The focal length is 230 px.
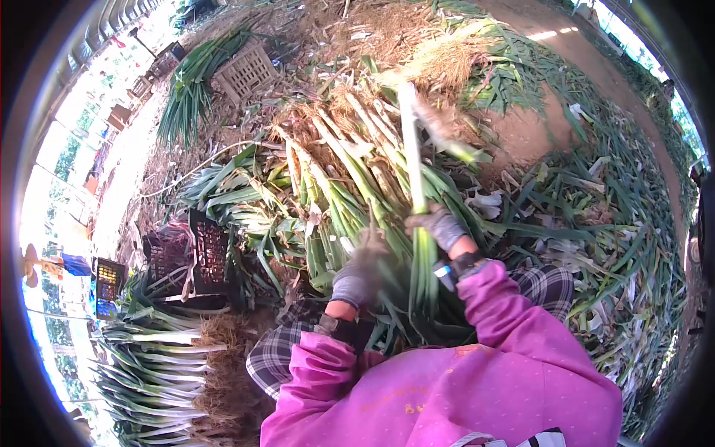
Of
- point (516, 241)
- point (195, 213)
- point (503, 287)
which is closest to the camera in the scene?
point (503, 287)

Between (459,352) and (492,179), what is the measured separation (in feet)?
2.569

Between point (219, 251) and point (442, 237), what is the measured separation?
871 millimetres

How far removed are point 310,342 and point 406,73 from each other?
3.255ft

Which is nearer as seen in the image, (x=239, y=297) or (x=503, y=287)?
(x=503, y=287)

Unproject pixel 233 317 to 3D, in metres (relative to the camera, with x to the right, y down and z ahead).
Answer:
(-0.547, 0.351, 0.765)

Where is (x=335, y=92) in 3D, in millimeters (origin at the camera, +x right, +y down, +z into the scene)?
(-108, -460, 658)

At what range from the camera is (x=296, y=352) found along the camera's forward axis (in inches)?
13.17

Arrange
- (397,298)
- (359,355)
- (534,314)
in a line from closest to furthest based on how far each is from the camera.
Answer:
(534,314)
(359,355)
(397,298)

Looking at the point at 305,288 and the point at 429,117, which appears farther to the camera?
the point at 305,288

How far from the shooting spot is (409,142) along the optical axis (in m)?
0.492

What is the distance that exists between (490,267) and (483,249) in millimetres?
342

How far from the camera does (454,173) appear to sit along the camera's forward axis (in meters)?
0.844

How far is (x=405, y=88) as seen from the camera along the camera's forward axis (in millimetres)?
511

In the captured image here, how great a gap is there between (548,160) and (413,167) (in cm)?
89.0

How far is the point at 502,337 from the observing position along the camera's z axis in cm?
28.8

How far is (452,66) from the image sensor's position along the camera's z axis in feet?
2.210

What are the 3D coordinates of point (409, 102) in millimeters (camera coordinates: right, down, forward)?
(104, -319, 502)

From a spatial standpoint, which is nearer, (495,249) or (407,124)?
(407,124)

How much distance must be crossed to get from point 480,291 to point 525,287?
140mm

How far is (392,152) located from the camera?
650 millimetres

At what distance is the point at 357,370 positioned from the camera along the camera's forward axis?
372 millimetres

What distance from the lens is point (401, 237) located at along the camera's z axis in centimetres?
60.4
